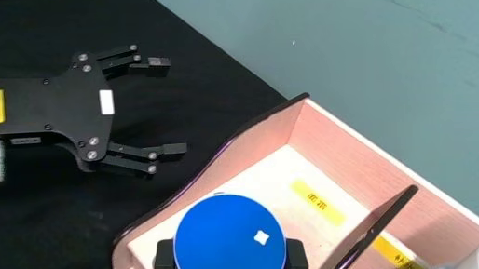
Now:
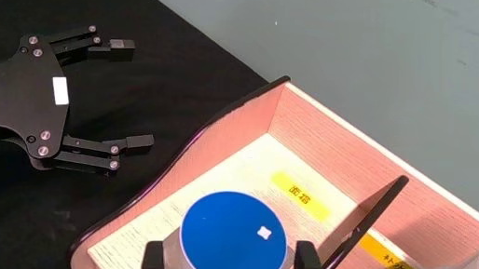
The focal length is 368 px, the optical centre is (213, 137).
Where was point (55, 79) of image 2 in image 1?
[102, 92]
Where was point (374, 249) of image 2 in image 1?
[386, 251]
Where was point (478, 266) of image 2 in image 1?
[475, 258]
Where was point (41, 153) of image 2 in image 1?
[90, 156]
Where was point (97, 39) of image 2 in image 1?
[137, 57]
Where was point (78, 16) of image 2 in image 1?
[107, 33]
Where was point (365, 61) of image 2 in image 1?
[379, 80]
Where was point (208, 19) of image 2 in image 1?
[229, 37]
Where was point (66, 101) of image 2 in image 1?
[111, 112]
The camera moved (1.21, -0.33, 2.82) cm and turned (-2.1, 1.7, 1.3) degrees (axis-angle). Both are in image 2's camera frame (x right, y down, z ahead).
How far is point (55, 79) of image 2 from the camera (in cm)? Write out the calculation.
Match in image 1: (102, 92)
Lens distortion: small
With the camera's turn undone = (102, 92) rotated by (2.1, -1.7, -1.3) degrees = (88, 80)
Disparity in x = 88 - 55 = 33 px
Pixels from centre = 88 - 213 = -125 px
Depth = (focal length * move right - pixels from centre * move ahead) / disparity = (368 * 1.21 - (-125) * 2.82) / 33 = (445.28 - (-352.5)) / 33 = 797.78 / 33 = 24.2 cm
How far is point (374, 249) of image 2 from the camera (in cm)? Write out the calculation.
Match in image 1: (386, 251)
Lens distortion: small
With the camera's turn undone = (386, 251) rotated by (2.1, -1.7, -1.3) degrees = (373, 231)
Disparity in y = 231 - 249 = -18 px
Pixels from centre = 231 - 137 = 94 px
Depth = (focal length * move down - pixels from centre * move ahead) / disparity = (368 * (-0.33) - 94 * 2.82) / (-18) = (-121.44 - 265.08) / (-18) = -386.52 / (-18) = 21.5 cm
